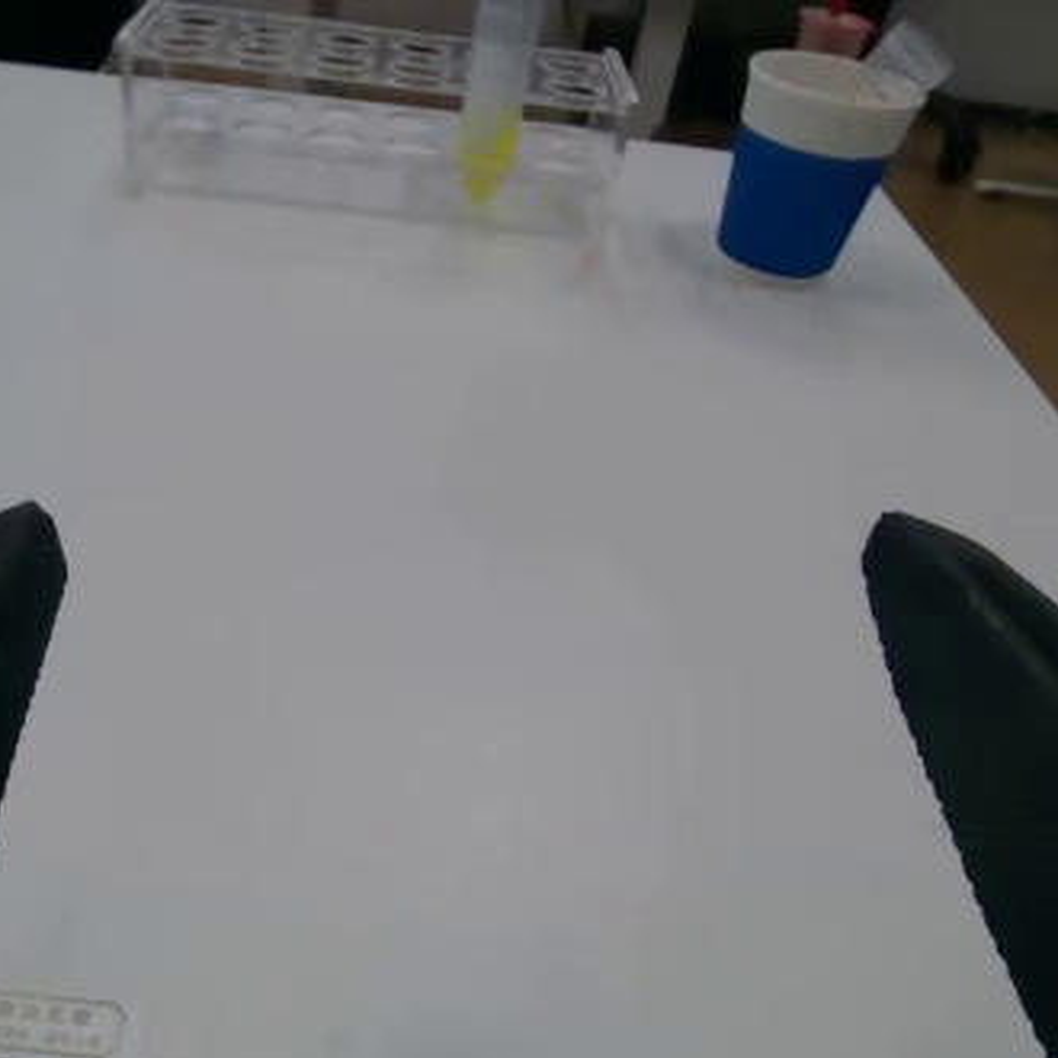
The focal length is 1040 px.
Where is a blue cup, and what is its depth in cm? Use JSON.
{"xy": [831, 110], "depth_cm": 44.2}
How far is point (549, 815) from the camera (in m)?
0.27
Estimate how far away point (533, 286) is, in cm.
48.5
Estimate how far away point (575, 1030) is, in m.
0.23
